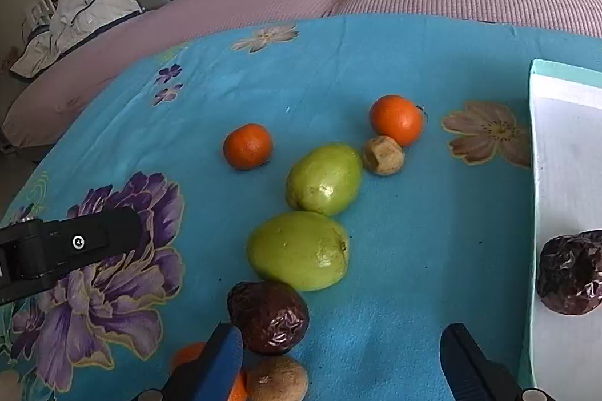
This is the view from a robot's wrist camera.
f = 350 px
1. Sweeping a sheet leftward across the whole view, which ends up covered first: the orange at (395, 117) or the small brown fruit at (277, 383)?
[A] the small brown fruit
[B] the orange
B
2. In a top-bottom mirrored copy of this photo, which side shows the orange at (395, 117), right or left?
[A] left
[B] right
B
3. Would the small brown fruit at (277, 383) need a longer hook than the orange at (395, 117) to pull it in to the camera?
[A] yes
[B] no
B
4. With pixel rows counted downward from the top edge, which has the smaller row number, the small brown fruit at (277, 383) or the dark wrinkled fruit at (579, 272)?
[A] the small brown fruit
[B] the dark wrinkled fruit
B
